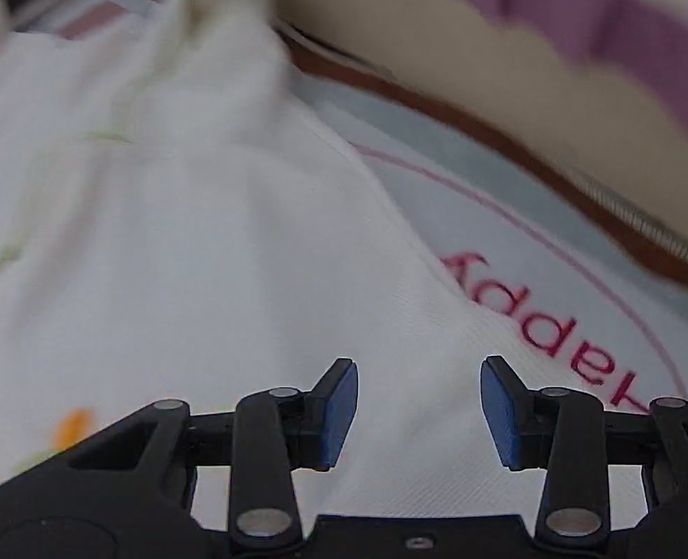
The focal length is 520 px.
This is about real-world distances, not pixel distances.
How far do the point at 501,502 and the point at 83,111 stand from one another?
1.214ft

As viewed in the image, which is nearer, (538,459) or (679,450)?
(679,450)

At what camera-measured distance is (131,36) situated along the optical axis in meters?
0.389

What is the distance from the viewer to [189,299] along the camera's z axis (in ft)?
0.847

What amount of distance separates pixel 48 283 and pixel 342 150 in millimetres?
190

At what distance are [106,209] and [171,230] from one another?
5.3 cm

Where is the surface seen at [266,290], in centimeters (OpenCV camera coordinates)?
(-3.8, 0.6, 25.6)

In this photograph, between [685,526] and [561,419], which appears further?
[561,419]

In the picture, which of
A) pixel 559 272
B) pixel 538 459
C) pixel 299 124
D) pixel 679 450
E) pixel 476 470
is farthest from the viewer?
pixel 299 124

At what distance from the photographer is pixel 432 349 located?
23.3 cm

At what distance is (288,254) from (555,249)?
0.137m

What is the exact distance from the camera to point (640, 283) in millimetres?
241

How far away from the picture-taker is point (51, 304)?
0.878 ft

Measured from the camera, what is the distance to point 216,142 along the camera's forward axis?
0.305 meters

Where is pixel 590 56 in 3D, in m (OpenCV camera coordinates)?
(0.114, -0.105, 0.211)

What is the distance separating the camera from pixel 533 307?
23.9cm

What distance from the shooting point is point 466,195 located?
0.907 feet

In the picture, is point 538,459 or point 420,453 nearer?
point 538,459

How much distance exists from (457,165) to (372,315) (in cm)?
10.5

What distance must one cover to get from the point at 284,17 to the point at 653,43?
0.277 meters

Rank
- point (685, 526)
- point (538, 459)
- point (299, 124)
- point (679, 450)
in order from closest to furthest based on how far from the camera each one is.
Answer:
1. point (685, 526)
2. point (679, 450)
3. point (538, 459)
4. point (299, 124)

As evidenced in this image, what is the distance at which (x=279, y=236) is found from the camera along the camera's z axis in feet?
0.885

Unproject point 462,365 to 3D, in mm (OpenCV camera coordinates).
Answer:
(52, 39, 227)
